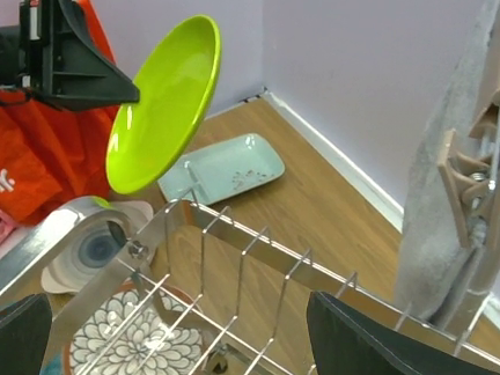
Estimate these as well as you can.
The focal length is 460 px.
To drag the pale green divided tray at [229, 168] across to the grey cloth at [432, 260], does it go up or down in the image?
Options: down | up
down
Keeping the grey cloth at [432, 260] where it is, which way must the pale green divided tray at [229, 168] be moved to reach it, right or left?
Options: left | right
right
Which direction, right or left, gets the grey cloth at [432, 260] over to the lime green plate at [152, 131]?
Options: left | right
left
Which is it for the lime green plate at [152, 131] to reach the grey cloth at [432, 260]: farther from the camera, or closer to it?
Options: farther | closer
closer
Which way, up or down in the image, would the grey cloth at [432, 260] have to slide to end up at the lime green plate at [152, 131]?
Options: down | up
up
